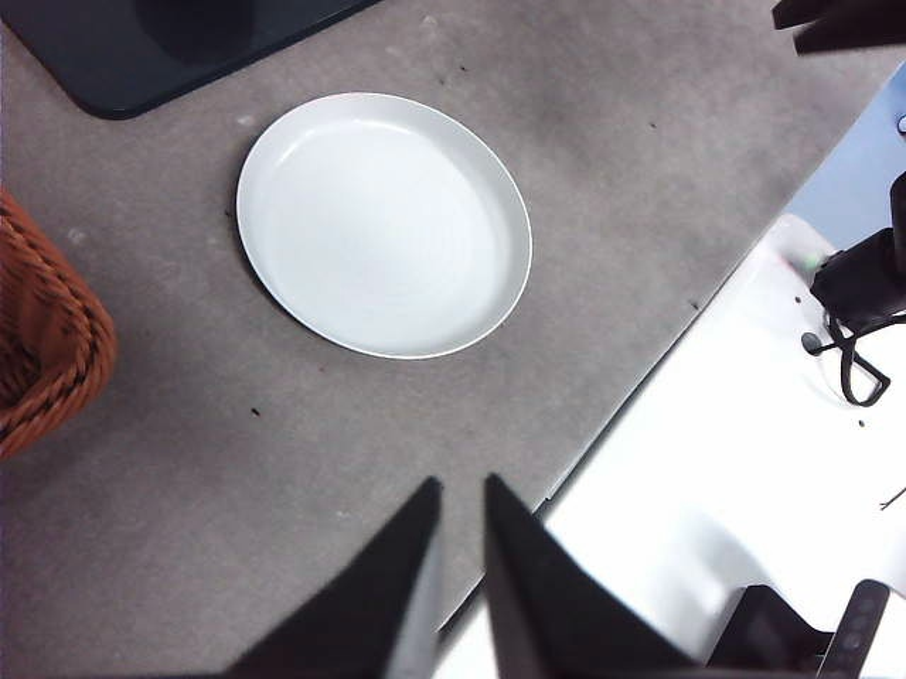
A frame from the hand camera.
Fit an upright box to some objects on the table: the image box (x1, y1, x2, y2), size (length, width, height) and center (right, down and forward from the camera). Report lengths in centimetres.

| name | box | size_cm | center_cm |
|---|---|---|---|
| white plate | [238, 93, 532, 359] | [18.4, 17.4, 1.6] | [-3.8, -7.5, 41.4] |

